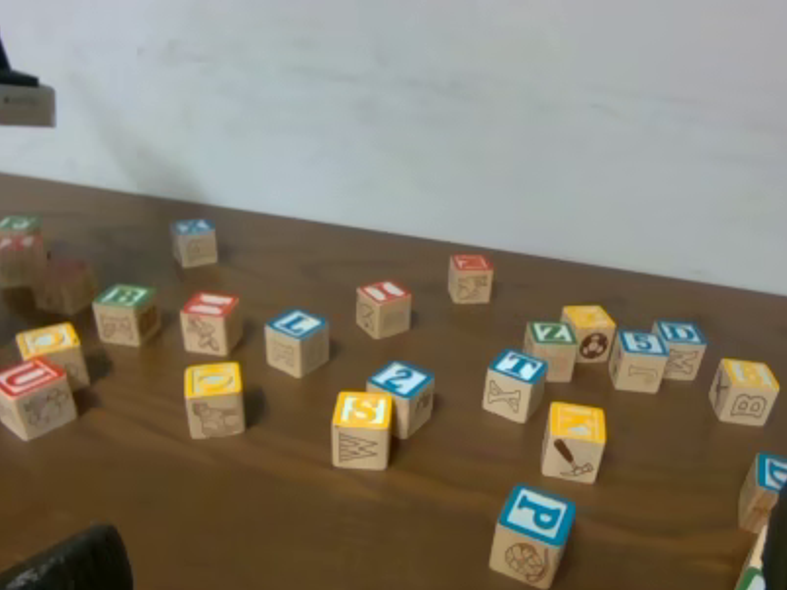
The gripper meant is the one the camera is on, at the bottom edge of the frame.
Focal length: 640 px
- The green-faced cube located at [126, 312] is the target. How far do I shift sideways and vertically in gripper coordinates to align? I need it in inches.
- left: 8.3 inches / down: 3.1 inches
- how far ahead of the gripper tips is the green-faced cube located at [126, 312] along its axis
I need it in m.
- 0.315 metres
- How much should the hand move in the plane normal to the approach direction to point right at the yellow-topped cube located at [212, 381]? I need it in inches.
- left: 5.2 inches / down: 3.6 inches
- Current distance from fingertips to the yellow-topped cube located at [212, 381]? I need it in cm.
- 29.0 centimetres
